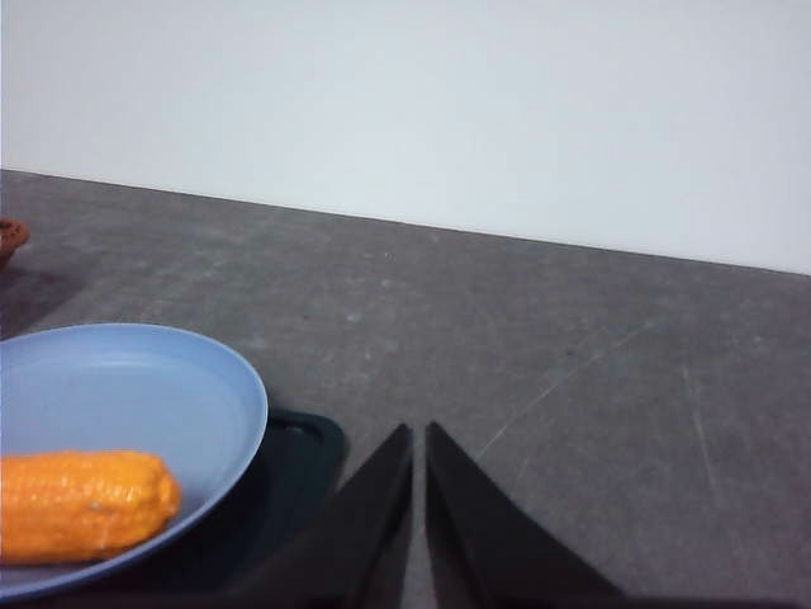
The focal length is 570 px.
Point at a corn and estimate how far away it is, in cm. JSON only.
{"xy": [74, 506], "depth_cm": 23.1}
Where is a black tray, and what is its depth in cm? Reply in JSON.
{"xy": [292, 476], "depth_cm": 31.0}
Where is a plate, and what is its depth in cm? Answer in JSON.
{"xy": [167, 392], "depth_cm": 35.7}
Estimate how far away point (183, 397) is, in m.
0.353
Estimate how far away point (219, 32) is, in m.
0.644
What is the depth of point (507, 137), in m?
0.652
